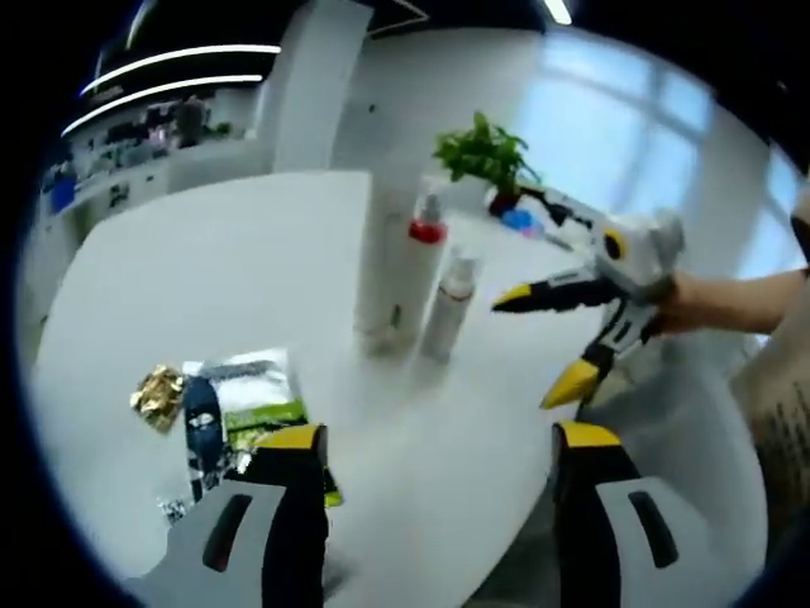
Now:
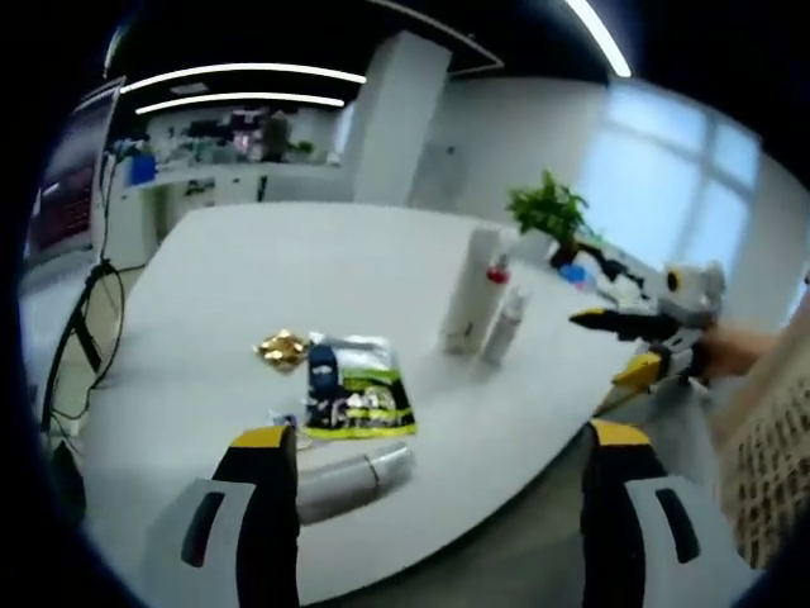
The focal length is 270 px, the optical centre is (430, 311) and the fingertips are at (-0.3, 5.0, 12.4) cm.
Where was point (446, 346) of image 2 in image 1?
[366, 347]
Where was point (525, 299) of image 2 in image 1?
[474, 263]
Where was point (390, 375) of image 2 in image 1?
[290, 411]
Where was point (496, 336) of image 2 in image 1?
[439, 318]
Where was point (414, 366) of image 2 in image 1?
[326, 386]
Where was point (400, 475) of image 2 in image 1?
[335, 571]
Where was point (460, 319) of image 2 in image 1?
[378, 306]
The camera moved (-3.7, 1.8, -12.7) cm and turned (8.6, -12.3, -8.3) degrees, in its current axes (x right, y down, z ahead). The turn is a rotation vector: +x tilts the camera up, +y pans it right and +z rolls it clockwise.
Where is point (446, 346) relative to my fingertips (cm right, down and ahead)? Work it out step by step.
Match in image 1: (366, 347)
Lens distortion: small
Without the rotation = (366, 347) rotated by (-8.6, 12.3, 8.3) degrees = (417, 382)
Disparity in y = 382 - 346 = 36 px
Pixels from centre = 382 - 311 = 71 px
Depth = (focal length * move down - pixels from centre * move ahead) / disparity = (270 * 1.8 - 71 * (-12.7)) / 36 = (486 - (-901.7)) / 36 = 1387.7 / 36 = 38.5 cm
Right of the camera = (x - centre x) * depth / focal length = (446 - 430) * 38.5 / 270 = 2.3 cm
Down from the camera = (y - centre y) * depth / focal length = (346 - 311) * 38.5 / 270 = 5.0 cm
Offset = (right, down, depth) - fingertips = (2.3, 5.0, 38.5) - (-0.3, 5.0, 12.4) = (2.6, 0.0, 26.1) cm
Between the fingers? no
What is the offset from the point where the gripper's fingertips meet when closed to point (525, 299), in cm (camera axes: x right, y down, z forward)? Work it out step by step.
Match in image 1: (474, 263)
Lens distortion: too large to triangulate
Depth by eye: about 34.7 cm
Right of the camera: about 12.8 cm
Down from the camera: about -1.6 cm
Offset = (right, down, depth) - fingertips = (12.8, -1.6, 34.7) - (-0.3, 5.0, 12.4) = (13.1, -6.6, 22.3) cm
Between the fingers? no
